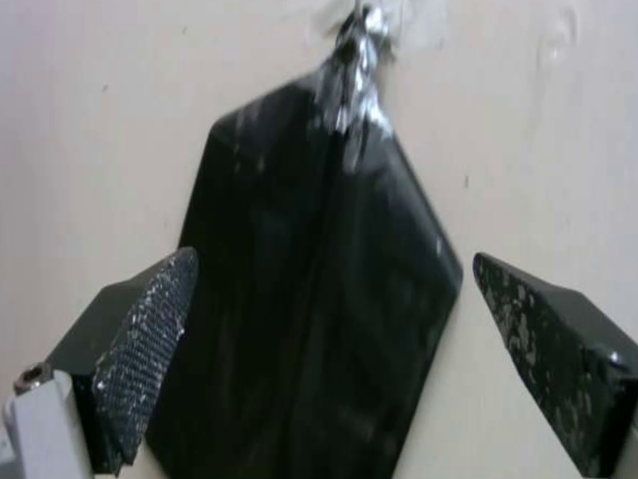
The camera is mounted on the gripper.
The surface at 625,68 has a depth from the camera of 22 centimeters.
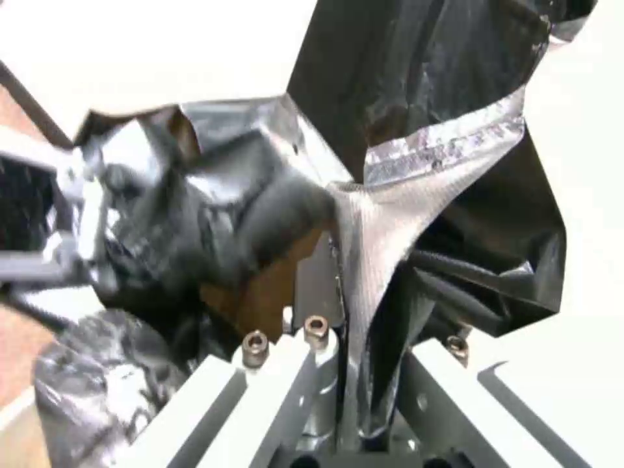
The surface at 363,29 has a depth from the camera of 39 centimeters.
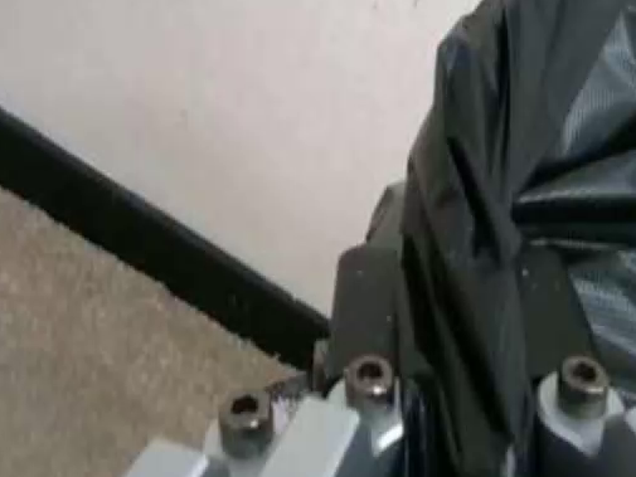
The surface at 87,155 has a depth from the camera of 55 centimeters.
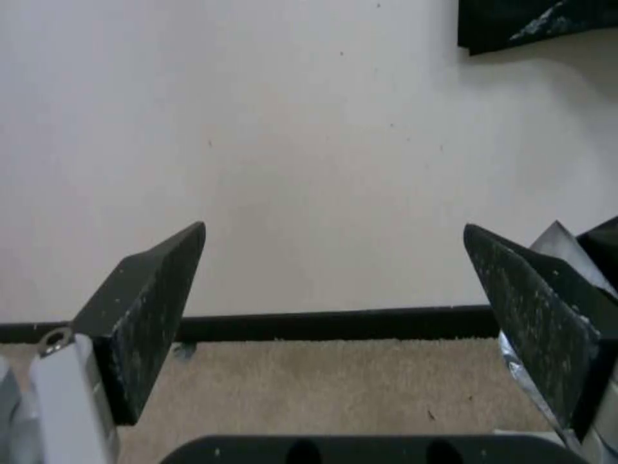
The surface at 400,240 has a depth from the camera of 58 centimeters.
